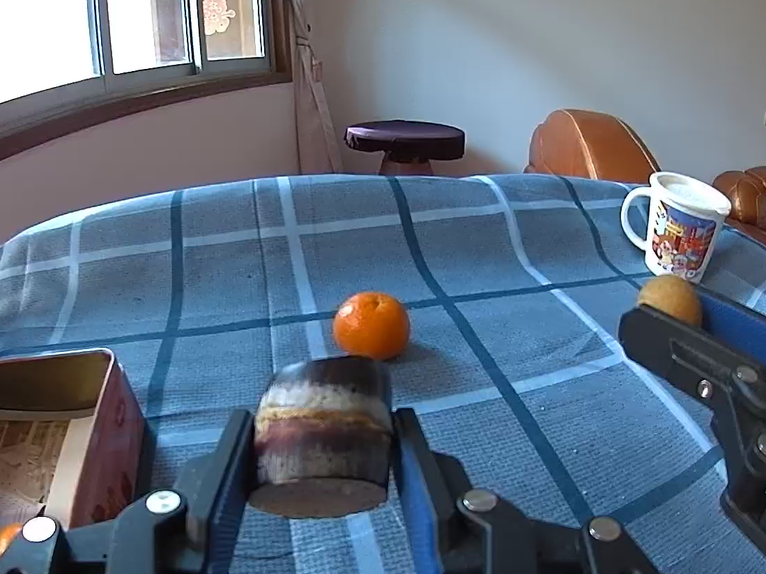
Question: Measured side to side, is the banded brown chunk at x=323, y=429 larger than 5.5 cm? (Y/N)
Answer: N

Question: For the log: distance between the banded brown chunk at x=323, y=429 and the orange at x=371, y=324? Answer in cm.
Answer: 16.0 cm

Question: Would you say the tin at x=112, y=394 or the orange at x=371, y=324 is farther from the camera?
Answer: the orange

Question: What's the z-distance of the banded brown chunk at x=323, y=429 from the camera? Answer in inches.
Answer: 3.8 in

